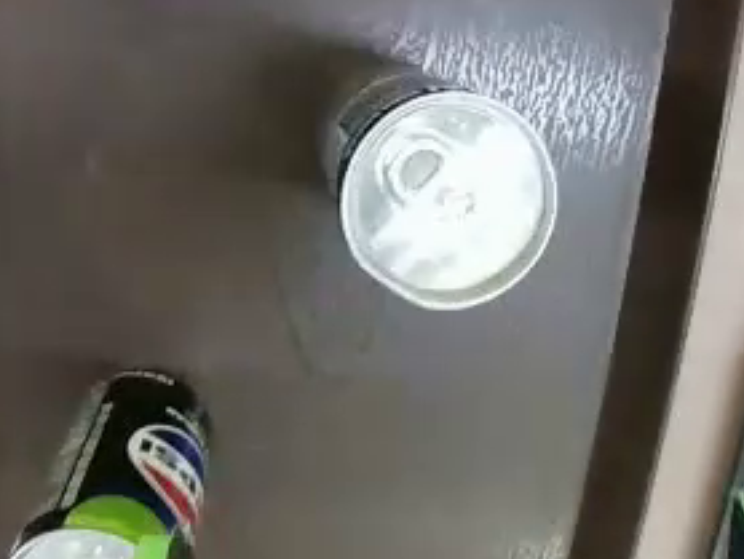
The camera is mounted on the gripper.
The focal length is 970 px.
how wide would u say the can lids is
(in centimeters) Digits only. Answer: 5.2
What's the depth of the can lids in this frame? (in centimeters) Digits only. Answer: 22.5
